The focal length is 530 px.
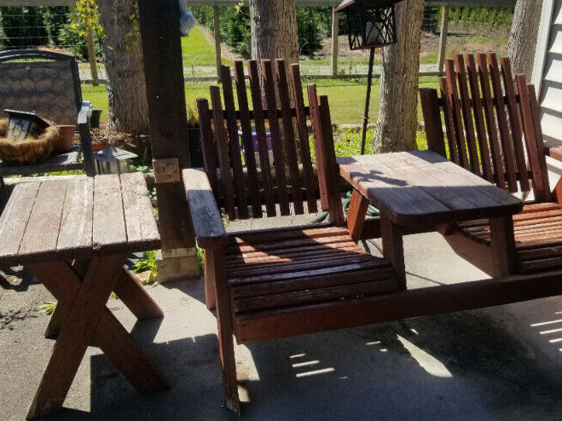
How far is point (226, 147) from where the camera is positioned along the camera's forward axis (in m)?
2.88

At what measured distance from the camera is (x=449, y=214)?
2086 millimetres

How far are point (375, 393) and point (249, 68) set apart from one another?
178 cm

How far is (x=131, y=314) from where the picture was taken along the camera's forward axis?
9.95ft

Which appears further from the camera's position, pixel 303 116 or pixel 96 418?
pixel 303 116

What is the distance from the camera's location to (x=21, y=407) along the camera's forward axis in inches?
92.0

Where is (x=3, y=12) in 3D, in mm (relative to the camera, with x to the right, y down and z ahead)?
(-4966, -3558, 9767)

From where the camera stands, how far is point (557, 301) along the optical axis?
306cm

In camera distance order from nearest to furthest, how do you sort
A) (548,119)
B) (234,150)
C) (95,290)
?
(95,290)
(234,150)
(548,119)

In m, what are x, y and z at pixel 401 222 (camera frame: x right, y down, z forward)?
(0.47, 0.05, 2.07)

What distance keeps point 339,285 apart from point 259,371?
0.64 metres

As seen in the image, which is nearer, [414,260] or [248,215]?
[248,215]

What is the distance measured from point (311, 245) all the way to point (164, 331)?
0.92 m

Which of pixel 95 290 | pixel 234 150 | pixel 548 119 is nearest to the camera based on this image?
pixel 95 290

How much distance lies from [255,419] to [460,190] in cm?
132

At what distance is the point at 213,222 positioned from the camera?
2.10 metres

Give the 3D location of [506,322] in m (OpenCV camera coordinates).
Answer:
(1.24, 0.62, 2.88)

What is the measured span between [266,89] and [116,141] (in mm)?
2449

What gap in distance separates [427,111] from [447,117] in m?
0.18

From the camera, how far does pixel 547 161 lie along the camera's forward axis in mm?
3559

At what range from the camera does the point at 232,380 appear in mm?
2229

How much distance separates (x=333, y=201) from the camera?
295 cm

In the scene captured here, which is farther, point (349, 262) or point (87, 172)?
point (87, 172)
